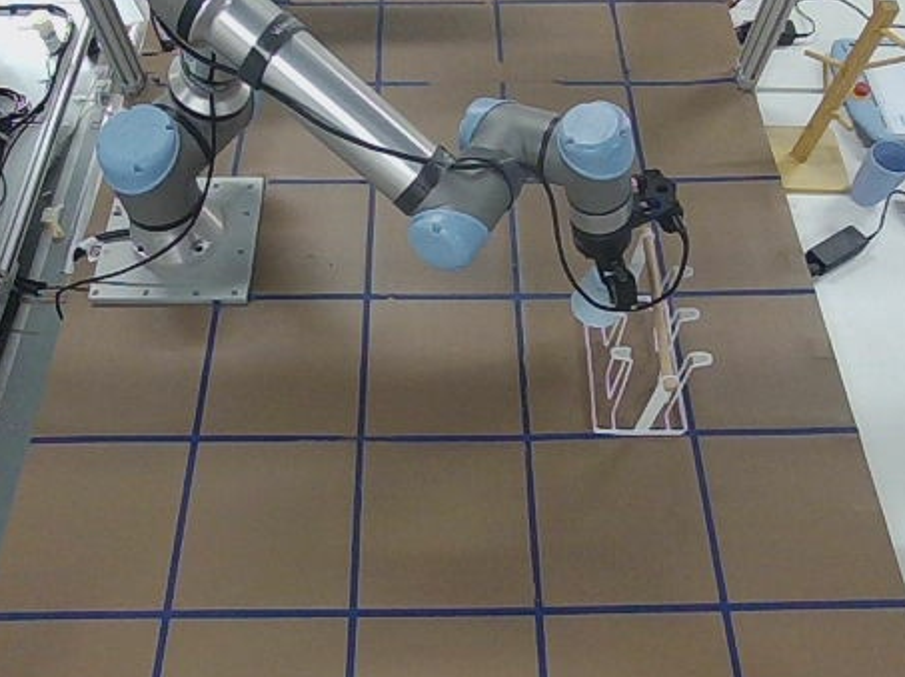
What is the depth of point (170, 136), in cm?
102.7
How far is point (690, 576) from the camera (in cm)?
96.3
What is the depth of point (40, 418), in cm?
107.6
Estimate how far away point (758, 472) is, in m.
1.030
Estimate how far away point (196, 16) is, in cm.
68.9
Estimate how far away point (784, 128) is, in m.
1.445
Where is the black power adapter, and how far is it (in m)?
(834, 250), 1.283 m
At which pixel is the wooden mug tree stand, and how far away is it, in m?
(816, 156), 1.400 m
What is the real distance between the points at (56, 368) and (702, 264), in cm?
102.6
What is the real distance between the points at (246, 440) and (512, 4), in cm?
105.1
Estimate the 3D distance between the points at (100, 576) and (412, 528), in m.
0.413
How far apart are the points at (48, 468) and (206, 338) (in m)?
0.283
